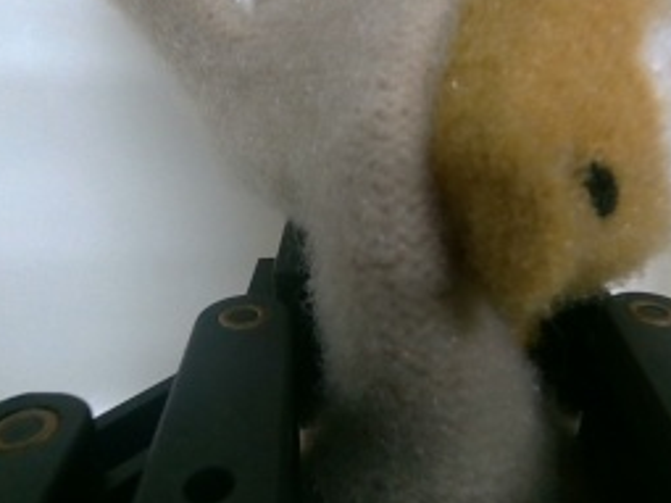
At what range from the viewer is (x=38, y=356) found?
12.8 cm

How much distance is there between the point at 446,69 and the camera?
0.230ft

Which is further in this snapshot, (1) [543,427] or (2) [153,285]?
(2) [153,285]

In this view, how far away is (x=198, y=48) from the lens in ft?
0.343

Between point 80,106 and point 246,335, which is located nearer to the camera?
point 246,335

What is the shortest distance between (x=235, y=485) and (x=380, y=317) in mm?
28

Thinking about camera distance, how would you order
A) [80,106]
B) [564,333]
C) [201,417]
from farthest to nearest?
[80,106] > [564,333] > [201,417]

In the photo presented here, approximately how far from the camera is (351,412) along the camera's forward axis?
77 millimetres

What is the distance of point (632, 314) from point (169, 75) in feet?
0.321

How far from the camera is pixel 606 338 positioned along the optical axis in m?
0.073

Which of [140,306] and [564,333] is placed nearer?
[564,333]

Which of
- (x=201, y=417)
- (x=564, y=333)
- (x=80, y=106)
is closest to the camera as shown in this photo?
(x=201, y=417)

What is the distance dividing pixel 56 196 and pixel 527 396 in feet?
0.348

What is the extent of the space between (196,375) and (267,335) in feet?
0.036

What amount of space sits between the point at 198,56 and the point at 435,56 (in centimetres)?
5.2

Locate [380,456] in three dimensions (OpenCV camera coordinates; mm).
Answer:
(6, 27, 75)

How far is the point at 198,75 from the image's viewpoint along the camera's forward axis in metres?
0.105

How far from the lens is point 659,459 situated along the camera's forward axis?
0.057 m

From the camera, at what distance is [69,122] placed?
0.421 feet

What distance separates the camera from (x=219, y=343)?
0.073 m

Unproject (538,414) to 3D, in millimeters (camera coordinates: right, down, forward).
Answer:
(27, 22, 75)

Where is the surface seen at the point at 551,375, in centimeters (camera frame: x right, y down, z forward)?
(3.1, 1.8, 7.9)

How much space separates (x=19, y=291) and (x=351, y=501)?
9.0 centimetres
